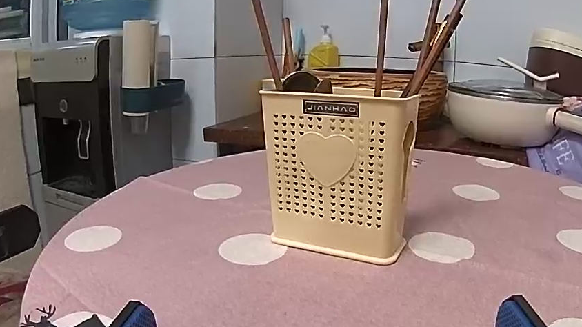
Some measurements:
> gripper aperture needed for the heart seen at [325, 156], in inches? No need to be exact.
2 inches.
